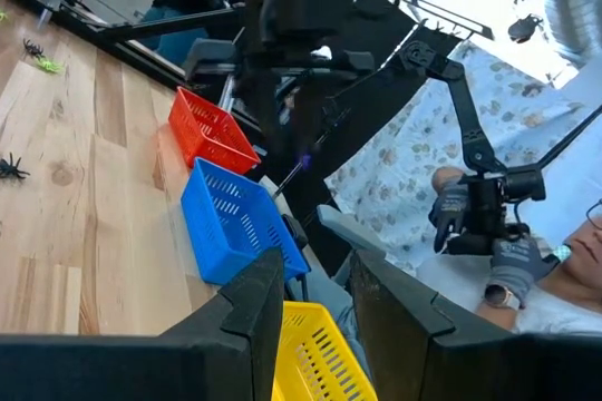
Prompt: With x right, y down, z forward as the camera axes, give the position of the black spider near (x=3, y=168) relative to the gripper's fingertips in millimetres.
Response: (-249, -49, 190)

